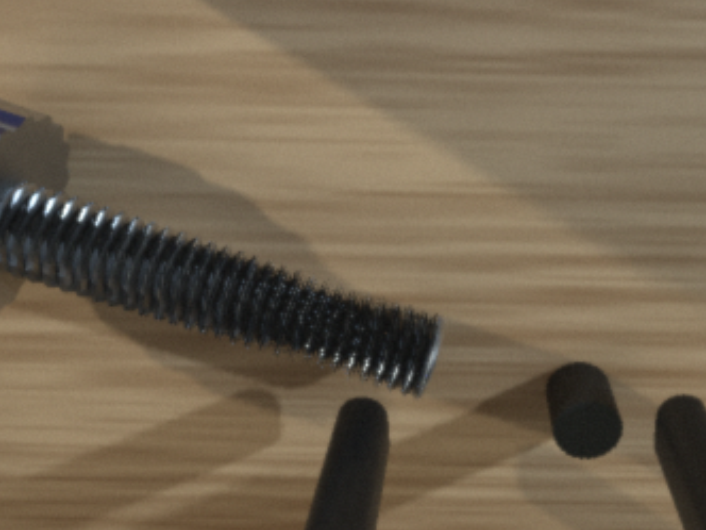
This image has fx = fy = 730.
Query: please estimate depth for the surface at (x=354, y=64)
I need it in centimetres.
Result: roughly 16.3 centimetres
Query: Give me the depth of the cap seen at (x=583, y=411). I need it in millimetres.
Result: roughly 173 millimetres
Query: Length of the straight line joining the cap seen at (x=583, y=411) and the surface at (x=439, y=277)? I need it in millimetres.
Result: roughly 48 millimetres
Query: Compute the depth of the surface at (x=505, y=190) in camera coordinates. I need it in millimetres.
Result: roughly 170 millimetres
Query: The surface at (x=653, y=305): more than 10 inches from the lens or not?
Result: no
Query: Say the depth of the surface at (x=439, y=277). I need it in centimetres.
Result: roughly 18.2 centimetres
